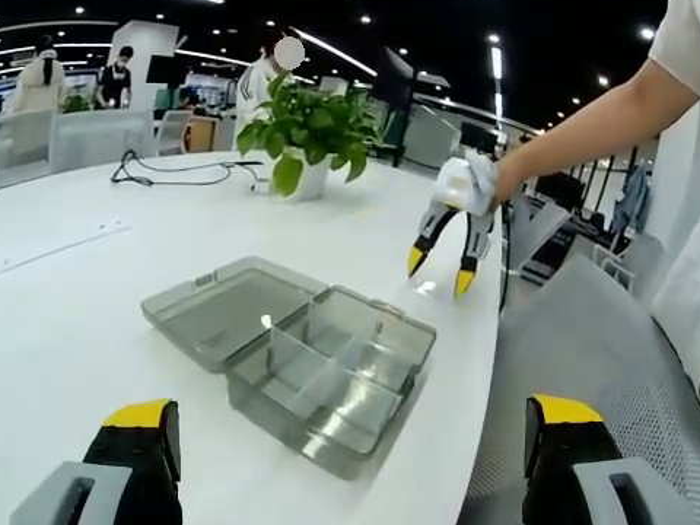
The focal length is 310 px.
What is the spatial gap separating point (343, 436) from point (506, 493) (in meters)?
0.141

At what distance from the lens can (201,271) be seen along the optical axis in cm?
35.7

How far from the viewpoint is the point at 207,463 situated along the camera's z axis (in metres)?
0.154

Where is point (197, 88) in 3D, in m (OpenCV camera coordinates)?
(-2.609, -3.009, 4.189)

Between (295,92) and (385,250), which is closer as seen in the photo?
(385,250)

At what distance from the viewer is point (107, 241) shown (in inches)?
14.13

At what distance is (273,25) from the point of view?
12.586ft

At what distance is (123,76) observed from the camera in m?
2.315

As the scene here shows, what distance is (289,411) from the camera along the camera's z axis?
0.168m

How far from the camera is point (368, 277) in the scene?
44.5 cm

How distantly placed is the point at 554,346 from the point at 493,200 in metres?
0.208

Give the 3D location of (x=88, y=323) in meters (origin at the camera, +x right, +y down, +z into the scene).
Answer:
(-0.262, 0.059, 0.219)

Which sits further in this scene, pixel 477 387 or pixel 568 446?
pixel 477 387

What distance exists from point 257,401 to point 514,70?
17.361 feet

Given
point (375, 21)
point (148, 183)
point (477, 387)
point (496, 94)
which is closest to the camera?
point (477, 387)

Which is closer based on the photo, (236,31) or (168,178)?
(168,178)

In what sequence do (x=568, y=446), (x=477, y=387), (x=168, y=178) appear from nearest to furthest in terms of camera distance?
(x=568, y=446)
(x=477, y=387)
(x=168, y=178)

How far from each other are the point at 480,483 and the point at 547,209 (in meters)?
1.522

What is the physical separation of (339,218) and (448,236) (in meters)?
0.277

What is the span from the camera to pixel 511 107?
15.227 ft

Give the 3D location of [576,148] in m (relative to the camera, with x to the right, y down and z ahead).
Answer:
(0.311, -0.159, 0.315)

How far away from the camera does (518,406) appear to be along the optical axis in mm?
244

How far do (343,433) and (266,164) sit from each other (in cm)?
103.5
